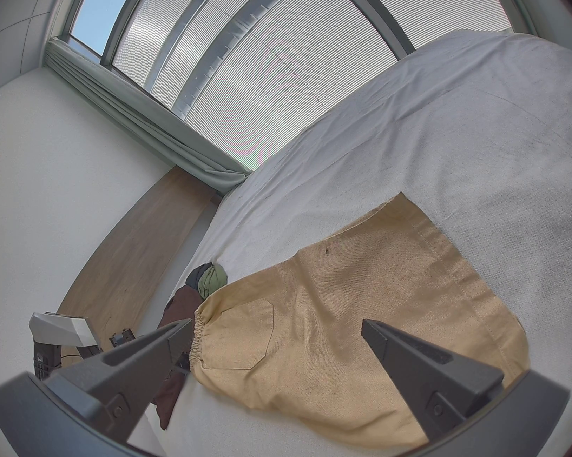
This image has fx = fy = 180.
Please determine how far apart the spot at (x=321, y=180) and the spot at (x=220, y=126) are. (Unit: inches)
40.9 inches

From the camera, how far is the spot at (x=321, y=180) in inches?
17.8 inches

depth from camera for the spot at (x=186, y=118)
(Unit: inches)
42.1 inches

Estimate the distance from the camera to the spot at (x=256, y=162). (Unit: inches)
51.3 inches

How far does the camera sit from the spot at (x=127, y=274) in inches?
28.9 inches

Which is at less depth: the spot at (x=250, y=208) or the spot at (x=220, y=126)?
the spot at (x=250, y=208)

What distance is the spot at (x=120, y=196) from the camera at in inches?
34.4 inches

Estimate the distance that separates the spot at (x=250, y=208) and the spot at (x=127, y=274). (Unit: inches)
29.6 inches

